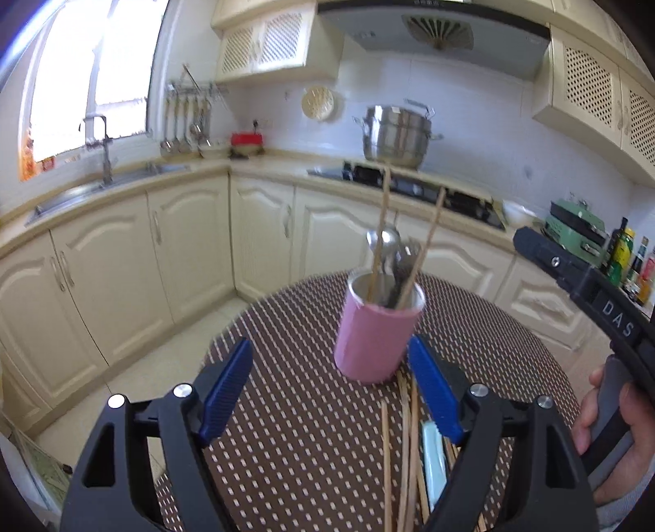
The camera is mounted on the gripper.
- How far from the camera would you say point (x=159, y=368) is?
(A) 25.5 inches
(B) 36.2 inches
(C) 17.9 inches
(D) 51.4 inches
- B
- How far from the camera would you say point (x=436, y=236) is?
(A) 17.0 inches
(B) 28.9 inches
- B
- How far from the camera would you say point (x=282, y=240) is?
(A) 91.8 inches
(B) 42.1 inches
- B
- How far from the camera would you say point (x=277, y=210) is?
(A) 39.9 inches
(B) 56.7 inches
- A
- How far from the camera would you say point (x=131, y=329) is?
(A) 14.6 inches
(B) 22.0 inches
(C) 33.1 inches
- C
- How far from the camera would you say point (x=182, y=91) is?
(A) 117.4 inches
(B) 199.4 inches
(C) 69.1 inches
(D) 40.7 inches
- D
